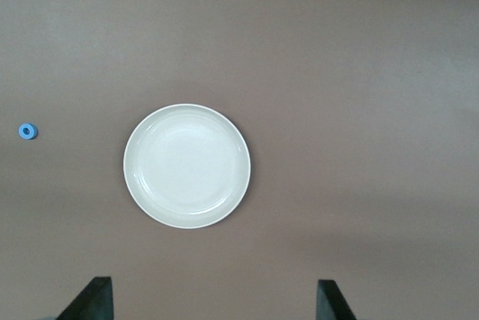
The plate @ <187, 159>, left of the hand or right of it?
left

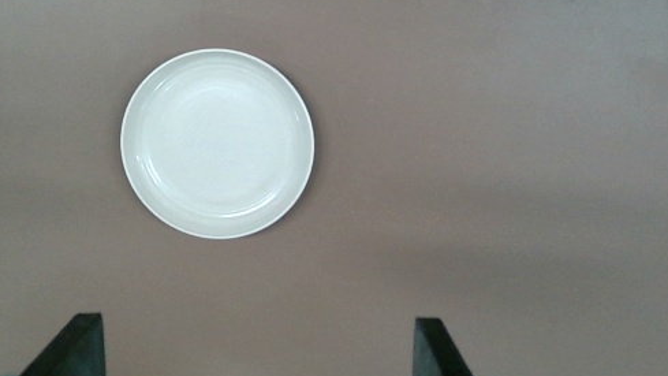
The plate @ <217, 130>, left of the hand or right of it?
left

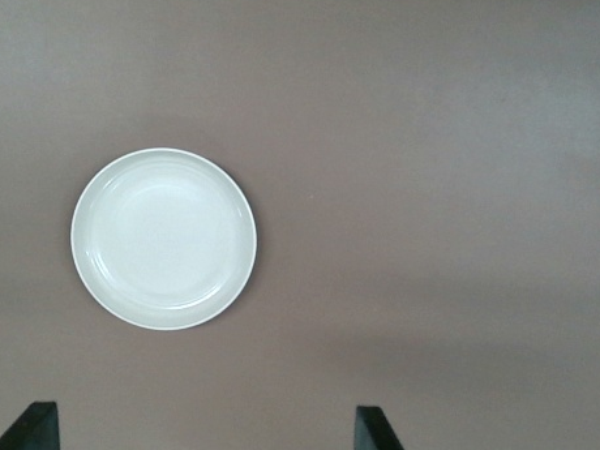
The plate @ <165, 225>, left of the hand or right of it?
left

